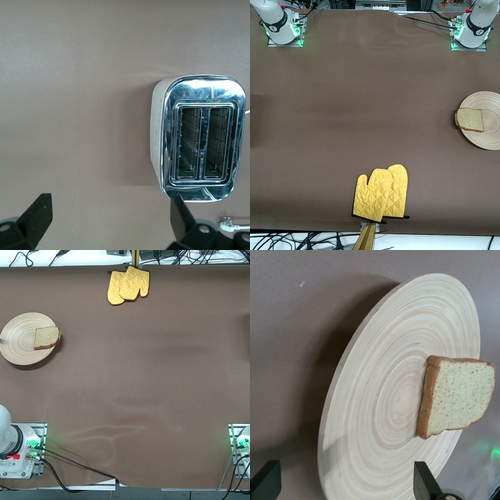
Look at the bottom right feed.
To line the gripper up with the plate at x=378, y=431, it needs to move 2.8 centimetres to the right.
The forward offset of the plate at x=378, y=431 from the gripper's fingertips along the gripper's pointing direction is 9.4 centimetres.
